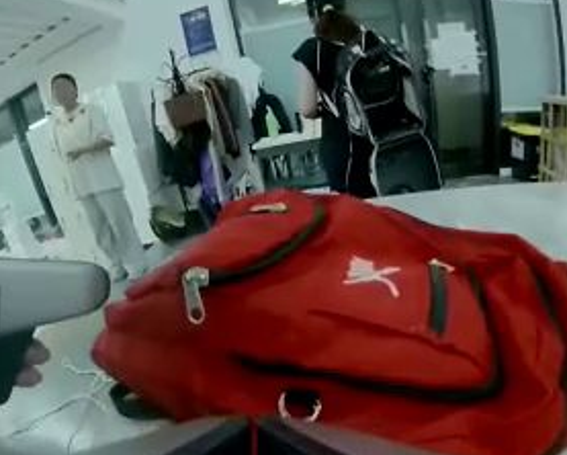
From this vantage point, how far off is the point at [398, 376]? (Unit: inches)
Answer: About 8.0 inches.
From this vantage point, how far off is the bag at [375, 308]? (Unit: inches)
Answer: About 9.1 inches.
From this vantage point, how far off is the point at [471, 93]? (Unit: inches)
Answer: About 118.5 inches.
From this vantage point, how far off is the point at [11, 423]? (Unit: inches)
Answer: About 9.3 inches.
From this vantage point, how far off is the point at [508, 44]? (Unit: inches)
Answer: About 110.0 inches.
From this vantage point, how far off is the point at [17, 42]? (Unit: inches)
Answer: About 101.6 inches.
